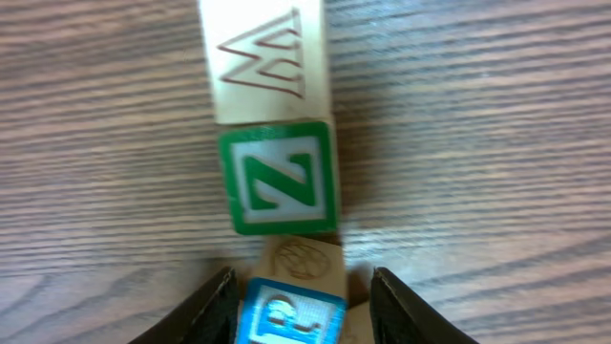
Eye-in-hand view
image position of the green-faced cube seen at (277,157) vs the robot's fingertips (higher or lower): higher
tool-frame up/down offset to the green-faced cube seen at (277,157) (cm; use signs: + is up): +4
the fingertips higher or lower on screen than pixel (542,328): higher
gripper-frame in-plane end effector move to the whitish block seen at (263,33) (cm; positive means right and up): [-1, +7]
